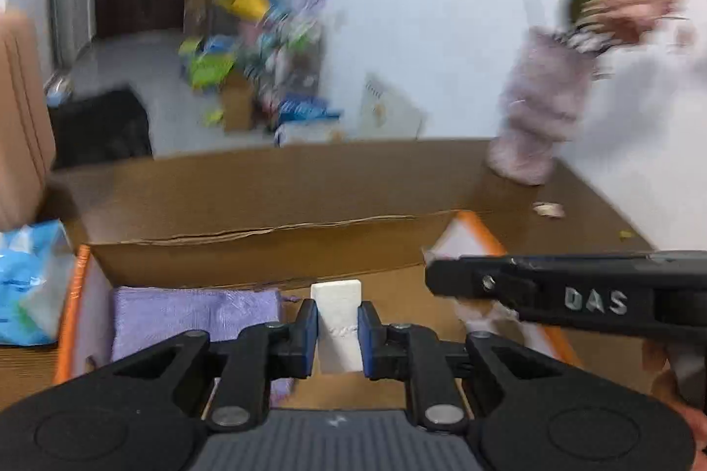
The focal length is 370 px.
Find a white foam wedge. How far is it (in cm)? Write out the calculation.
Position in the image: (337, 324)
Edge pixels: (335, 280), (338, 373)
Apparent size = √((338 − 335)² + (373 − 280)²) = 93 px
True size ≈ 4.0 cm
Distance from the camera = focal length × true size / apparent size = 370 × 4.0 / 93 = 15.9 cm
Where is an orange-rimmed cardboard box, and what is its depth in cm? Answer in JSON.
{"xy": [263, 245], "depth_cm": 28.1}
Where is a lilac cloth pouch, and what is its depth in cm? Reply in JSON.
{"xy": [194, 315], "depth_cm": 24.3}
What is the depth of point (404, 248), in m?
0.337
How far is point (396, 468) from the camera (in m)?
0.046
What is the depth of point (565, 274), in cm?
9.7
